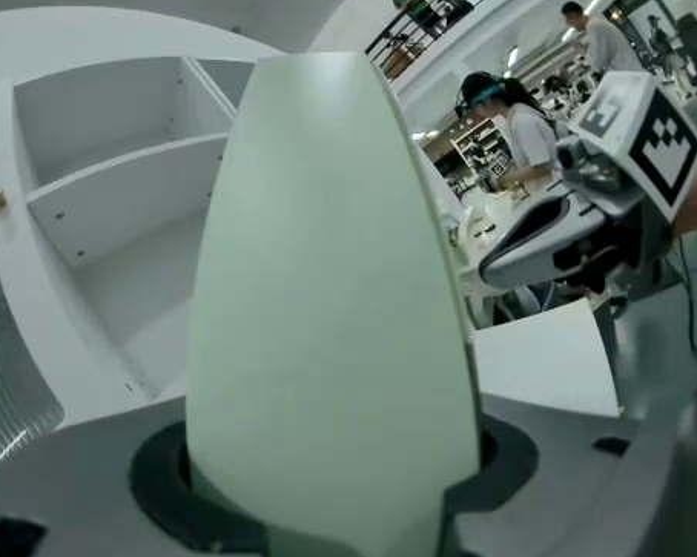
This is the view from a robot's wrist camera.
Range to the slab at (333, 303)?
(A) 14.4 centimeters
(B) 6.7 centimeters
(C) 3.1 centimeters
(B)
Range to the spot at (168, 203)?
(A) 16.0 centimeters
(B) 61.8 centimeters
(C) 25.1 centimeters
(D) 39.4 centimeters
(D)
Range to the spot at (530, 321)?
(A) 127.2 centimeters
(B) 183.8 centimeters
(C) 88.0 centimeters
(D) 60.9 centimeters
(D)
